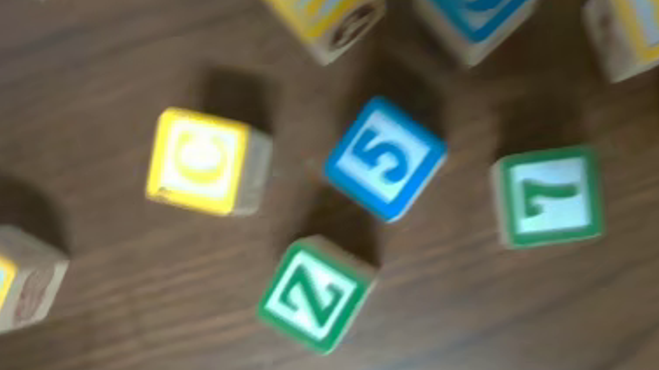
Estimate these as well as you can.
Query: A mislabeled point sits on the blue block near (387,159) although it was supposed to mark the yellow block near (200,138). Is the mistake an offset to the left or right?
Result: right
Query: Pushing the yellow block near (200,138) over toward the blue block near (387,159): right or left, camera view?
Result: right
